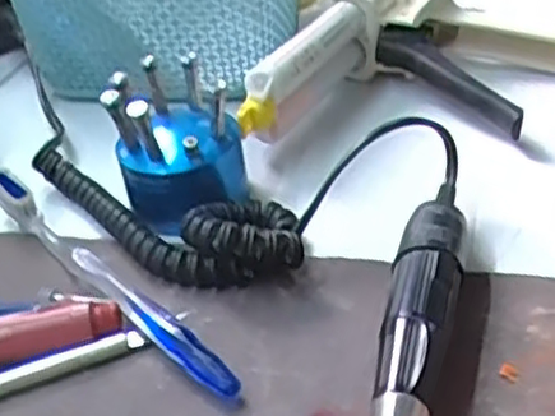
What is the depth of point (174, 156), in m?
0.38
